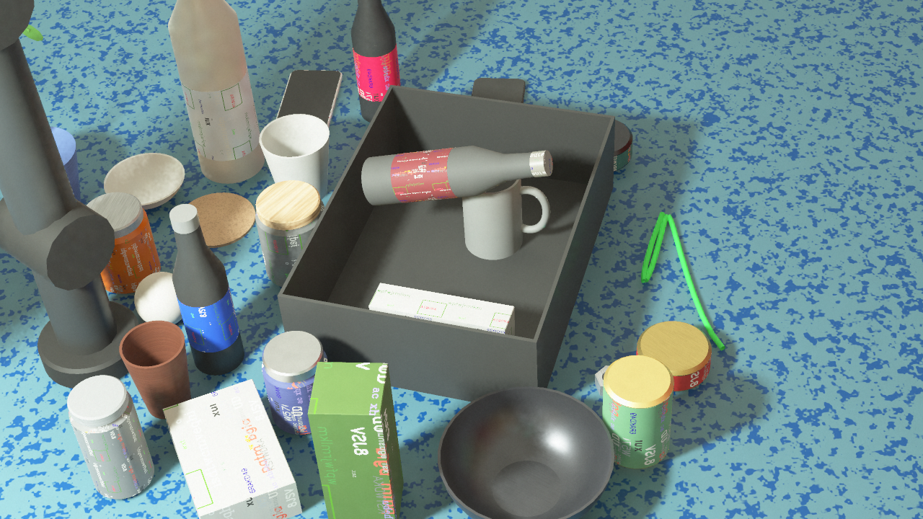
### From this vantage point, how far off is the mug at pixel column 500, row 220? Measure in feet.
5.8 feet

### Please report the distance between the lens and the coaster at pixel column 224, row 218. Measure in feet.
6.2 feet

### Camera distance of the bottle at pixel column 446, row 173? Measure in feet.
5.5 feet

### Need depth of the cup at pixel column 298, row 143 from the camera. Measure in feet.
6.3 feet

